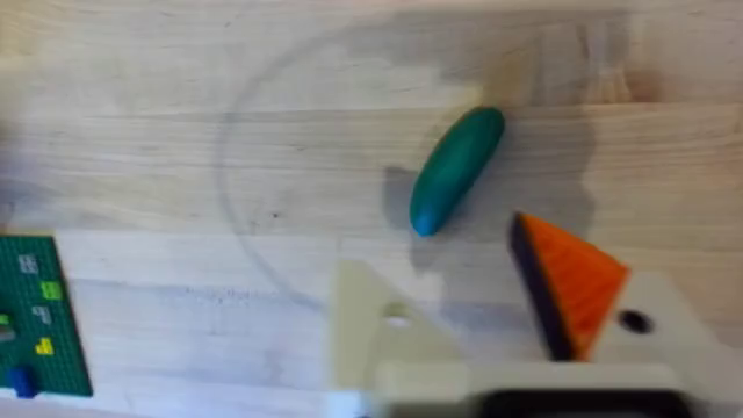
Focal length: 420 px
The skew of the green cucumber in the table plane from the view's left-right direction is 59 degrees.
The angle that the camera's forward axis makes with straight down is 19 degrees.
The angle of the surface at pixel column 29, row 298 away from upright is 89 degrees.
